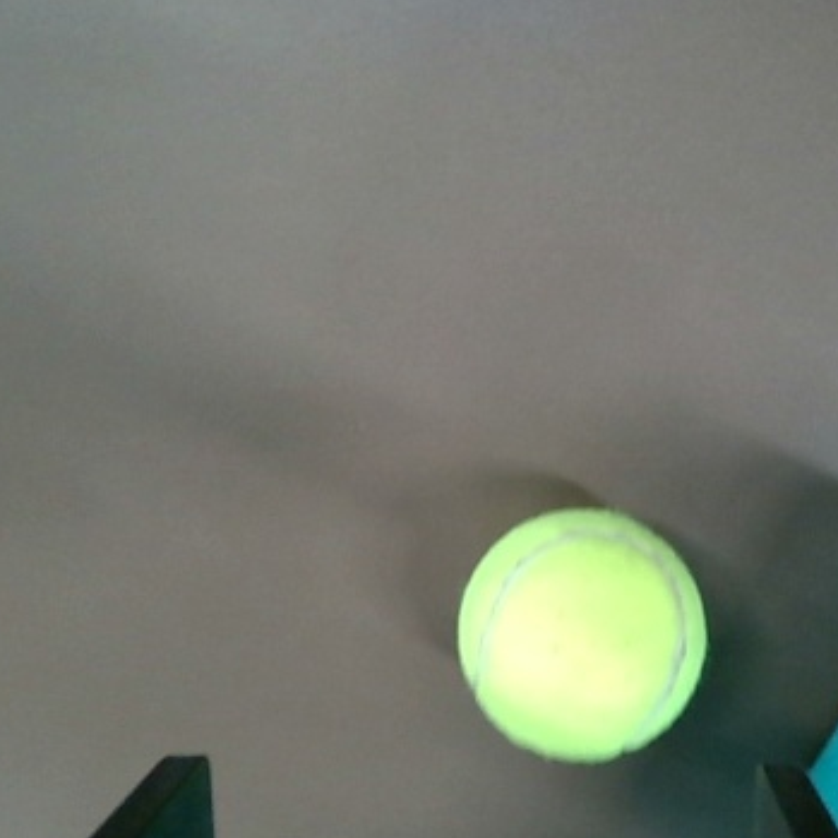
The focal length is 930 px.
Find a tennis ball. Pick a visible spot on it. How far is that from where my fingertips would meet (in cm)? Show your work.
Where the fingertips would meet: at (492, 783), depth ≈ 16.4 cm
Tennis ball: at (582, 627), depth ≈ 22.8 cm
Forward = object depth - fingertip depth = 22.8 - 16.4 = 6.4 cm
Right of the fingertips ≈ 1.8 cm
Down from the fingertips ≈ -1.5 cm
Distance = sqrt(forward^2 + right^2 + down^2) = sqrt(6.4^2 + 1.8^2 + (-1.5)^2) = 6.8 cm
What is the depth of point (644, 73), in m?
0.24
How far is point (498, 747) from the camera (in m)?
0.30
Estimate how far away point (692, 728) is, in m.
0.29
